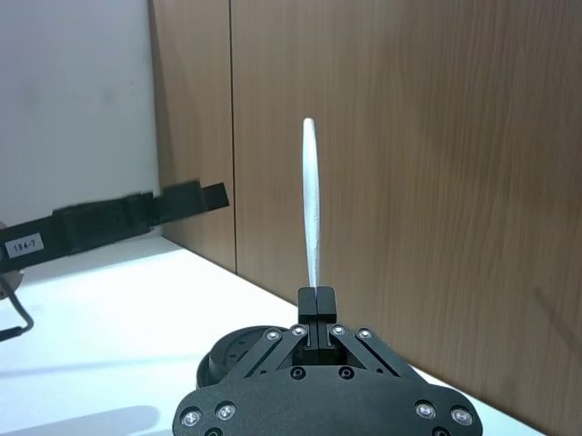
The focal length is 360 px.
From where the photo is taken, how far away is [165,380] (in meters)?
0.376

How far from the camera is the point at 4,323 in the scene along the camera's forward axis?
1.572 ft

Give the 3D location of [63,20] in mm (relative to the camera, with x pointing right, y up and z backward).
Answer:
(-449, 389, -699)

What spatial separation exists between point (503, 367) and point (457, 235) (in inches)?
5.08

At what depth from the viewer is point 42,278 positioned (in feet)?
2.082

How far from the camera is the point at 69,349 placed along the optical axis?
42.4 centimetres

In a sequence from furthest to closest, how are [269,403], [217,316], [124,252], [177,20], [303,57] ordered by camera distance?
1. [124,252]
2. [177,20]
3. [217,316]
4. [303,57]
5. [269,403]

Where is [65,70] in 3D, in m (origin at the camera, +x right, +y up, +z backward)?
(-0.456, 0.298, -0.719)

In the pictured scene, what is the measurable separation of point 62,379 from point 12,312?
8.28 inches

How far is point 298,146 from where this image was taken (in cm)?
49.0

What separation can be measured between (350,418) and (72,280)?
0.670 m

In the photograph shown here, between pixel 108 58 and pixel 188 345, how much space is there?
0.648m

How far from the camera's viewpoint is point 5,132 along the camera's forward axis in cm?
68.1

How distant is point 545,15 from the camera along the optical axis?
269 millimetres

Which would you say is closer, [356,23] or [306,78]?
[356,23]

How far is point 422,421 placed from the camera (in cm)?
9.6

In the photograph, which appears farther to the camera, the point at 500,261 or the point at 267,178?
the point at 267,178

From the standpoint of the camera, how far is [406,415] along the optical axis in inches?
3.87

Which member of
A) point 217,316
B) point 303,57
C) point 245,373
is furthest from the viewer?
point 217,316

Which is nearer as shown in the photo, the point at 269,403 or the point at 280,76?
the point at 269,403

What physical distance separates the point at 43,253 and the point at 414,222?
0.327m

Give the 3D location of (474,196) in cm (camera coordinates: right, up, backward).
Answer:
(16.8, 1.9, -32.7)

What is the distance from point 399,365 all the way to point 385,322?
318mm
